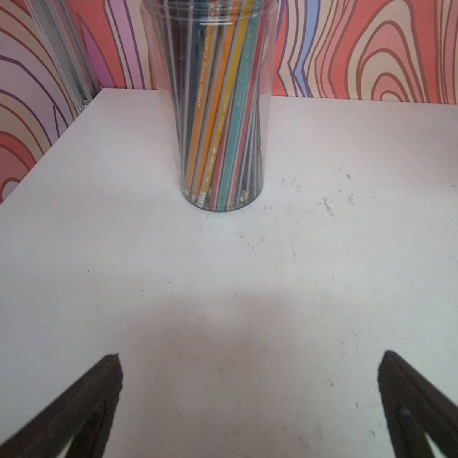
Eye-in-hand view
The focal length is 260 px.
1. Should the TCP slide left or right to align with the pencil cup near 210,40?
Left, no doubt.
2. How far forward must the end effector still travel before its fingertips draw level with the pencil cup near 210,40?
Estimated 0.108 m.
